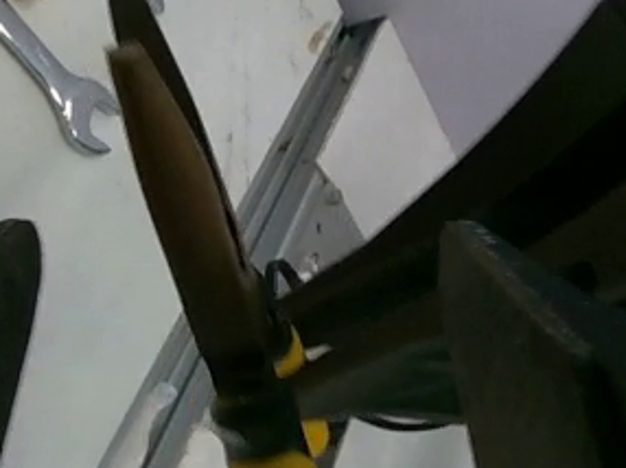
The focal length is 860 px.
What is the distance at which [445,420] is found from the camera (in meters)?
0.229

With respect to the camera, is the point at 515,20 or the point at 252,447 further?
the point at 515,20

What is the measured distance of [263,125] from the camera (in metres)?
0.527

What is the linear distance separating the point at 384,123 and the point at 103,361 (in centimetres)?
34.5

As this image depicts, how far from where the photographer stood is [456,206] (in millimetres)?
197

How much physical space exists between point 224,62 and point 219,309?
0.382 meters

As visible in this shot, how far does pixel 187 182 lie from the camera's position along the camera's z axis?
0.405ft

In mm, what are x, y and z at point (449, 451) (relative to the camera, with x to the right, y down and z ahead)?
(104, 166, 685)

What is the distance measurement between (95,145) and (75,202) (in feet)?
0.094

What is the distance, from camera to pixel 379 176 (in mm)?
638

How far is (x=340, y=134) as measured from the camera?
596 mm

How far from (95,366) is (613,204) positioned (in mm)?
267

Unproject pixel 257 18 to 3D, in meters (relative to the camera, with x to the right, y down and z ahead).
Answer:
(-0.036, -0.138, 0.535)

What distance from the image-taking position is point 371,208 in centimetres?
62.0

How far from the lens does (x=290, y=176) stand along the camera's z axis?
1.772 feet

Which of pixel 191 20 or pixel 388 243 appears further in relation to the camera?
pixel 191 20

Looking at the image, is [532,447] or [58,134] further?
[58,134]
